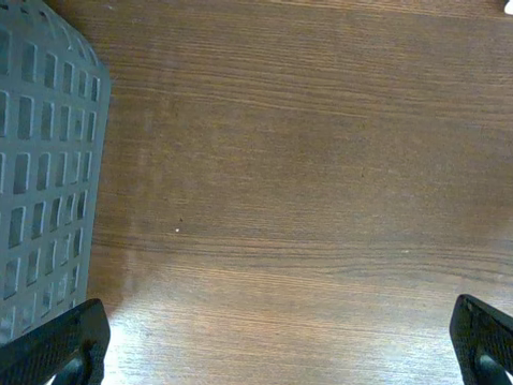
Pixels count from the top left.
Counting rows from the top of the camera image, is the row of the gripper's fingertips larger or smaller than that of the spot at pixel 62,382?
smaller
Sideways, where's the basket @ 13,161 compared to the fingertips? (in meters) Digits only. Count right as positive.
-0.175
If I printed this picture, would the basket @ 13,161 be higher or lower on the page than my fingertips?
higher
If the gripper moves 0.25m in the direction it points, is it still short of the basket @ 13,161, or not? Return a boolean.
false
